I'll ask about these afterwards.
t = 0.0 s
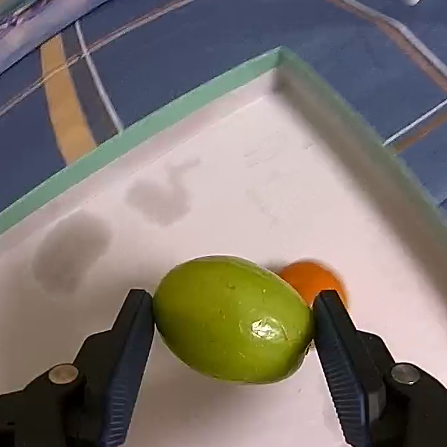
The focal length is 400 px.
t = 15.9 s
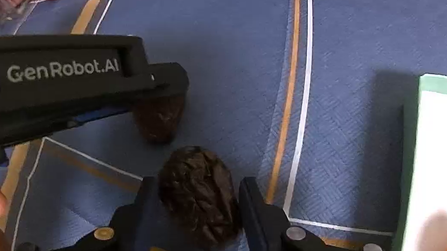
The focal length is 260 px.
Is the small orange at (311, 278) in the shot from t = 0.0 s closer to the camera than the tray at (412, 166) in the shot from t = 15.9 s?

no

